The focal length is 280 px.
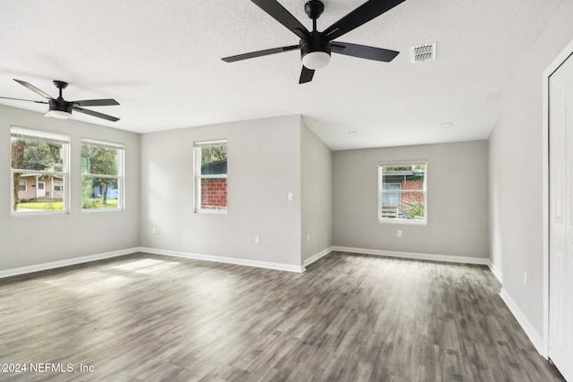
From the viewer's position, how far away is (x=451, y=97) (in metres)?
3.72

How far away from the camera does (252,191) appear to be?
5.07 meters

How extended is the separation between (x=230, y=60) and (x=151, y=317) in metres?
2.64

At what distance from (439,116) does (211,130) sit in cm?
399

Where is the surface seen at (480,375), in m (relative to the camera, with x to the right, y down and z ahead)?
(1.38, 1.30, 2.01)

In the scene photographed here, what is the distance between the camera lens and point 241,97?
3935 mm

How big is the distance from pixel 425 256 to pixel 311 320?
3.84 m

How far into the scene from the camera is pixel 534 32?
2257mm

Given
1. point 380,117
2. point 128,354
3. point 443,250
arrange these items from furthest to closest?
point 443,250 > point 380,117 > point 128,354

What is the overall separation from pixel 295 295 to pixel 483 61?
329 cm

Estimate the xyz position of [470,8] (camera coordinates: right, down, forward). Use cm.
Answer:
(131, -130, 201)

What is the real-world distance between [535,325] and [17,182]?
6.84 m

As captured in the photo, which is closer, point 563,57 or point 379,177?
point 563,57

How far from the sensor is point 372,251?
6.24 m

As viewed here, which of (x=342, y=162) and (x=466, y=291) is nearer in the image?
(x=466, y=291)

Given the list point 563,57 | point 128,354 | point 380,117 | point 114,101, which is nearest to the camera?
point 563,57

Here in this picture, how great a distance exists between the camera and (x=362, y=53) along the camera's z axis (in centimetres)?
210

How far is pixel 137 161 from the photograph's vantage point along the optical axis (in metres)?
6.28

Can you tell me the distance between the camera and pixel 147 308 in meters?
3.16

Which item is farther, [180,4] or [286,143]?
[286,143]

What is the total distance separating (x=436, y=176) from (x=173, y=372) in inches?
220

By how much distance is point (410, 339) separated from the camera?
2.52 metres

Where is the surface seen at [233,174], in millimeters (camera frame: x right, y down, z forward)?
(-982, -318, 5256)
